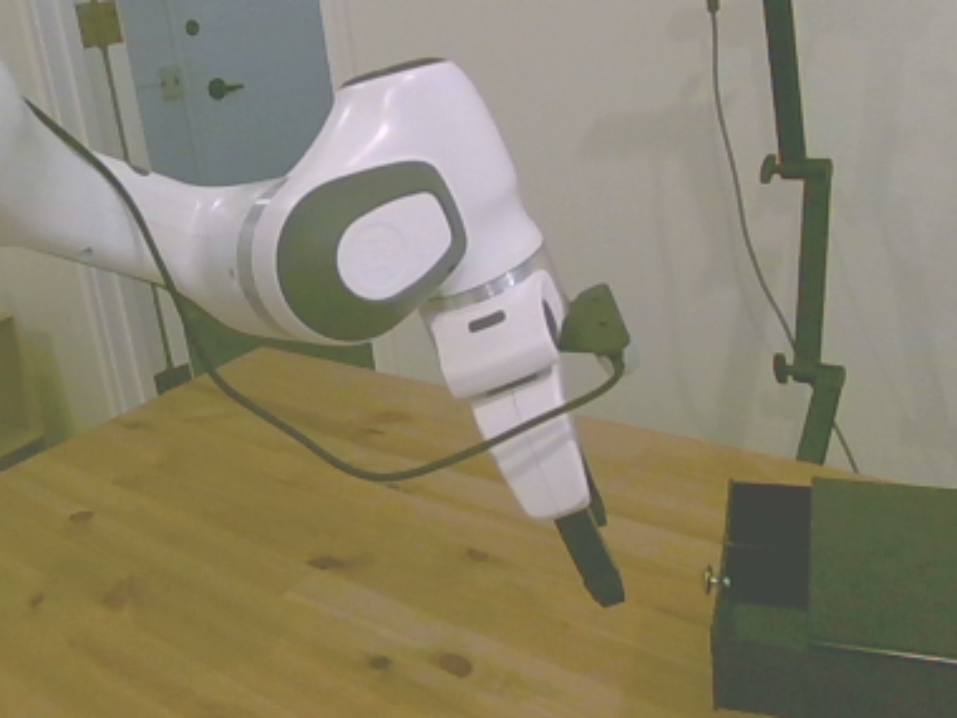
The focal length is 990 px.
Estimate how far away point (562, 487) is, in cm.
52.9
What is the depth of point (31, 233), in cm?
51.8
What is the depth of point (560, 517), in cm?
57.9
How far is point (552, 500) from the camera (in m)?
0.531
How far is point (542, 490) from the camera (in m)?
0.531
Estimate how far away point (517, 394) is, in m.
0.532
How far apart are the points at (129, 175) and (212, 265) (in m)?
0.069
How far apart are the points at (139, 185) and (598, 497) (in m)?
0.372
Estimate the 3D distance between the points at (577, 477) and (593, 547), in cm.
8.5
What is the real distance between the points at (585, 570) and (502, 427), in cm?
13.2
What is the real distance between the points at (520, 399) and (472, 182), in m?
0.121
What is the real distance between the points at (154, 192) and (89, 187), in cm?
4.0
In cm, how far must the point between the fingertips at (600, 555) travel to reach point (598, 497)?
4.4
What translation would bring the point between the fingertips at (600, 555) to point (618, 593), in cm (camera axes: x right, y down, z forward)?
0.2, 0.8, -4.8
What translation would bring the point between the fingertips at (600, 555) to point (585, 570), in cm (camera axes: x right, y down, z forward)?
-1.9, -0.9, -5.5
